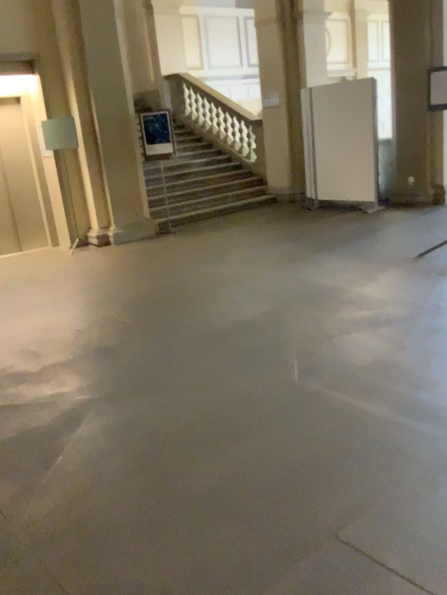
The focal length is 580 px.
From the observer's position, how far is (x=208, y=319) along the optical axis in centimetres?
471

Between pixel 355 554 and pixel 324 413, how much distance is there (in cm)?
104

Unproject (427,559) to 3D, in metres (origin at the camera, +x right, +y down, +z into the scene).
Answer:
(0.70, 0.91, 2.01)

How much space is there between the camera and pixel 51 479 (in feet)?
9.00

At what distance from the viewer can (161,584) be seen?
6.68 ft

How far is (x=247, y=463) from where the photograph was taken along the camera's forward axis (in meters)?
2.70

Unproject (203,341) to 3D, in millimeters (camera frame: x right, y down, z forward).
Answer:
(-149, 327, 4259)

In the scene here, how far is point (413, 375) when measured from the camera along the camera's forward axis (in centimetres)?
338

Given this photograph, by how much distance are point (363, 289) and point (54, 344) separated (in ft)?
8.56

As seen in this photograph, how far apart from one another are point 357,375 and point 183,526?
156cm

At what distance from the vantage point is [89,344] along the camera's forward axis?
14.7ft

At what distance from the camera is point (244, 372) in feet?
12.1

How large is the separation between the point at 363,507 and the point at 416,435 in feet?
1.99

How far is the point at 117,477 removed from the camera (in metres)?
2.70

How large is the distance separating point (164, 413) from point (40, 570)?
1.20 metres

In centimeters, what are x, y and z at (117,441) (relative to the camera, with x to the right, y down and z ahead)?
(-55, 75, 302)

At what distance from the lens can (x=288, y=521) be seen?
2.29 meters
